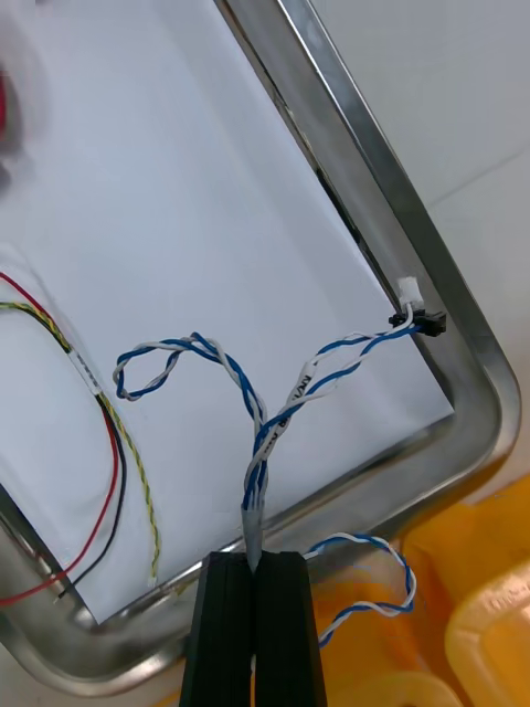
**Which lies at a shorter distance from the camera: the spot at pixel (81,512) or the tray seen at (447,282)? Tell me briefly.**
The tray seen at (447,282) is nearer the lens.

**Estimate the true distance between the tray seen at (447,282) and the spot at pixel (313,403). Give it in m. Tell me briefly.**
That's roughly 0.082 m.

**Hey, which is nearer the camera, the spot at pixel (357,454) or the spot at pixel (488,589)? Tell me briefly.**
Should be the spot at pixel (488,589).

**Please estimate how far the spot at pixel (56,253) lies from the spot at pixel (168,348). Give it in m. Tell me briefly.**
About 0.067 m apart.

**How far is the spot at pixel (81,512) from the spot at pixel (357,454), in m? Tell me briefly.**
Around 0.142 m, point to point.

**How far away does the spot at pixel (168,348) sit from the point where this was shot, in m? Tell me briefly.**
Maybe 0.208 m.

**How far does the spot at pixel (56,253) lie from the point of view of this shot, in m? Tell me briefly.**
Depth: 0.201 m.

